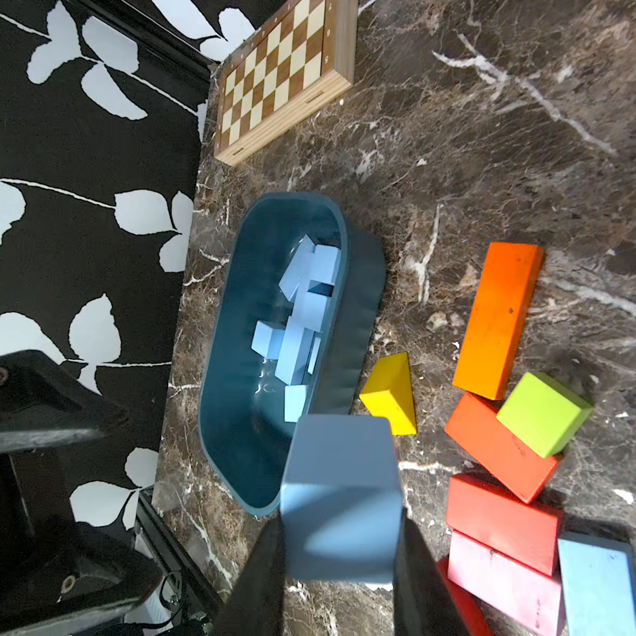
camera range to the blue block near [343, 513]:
89 millimetres.
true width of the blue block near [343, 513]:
30 millimetres.
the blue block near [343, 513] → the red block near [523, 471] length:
154 millimetres.
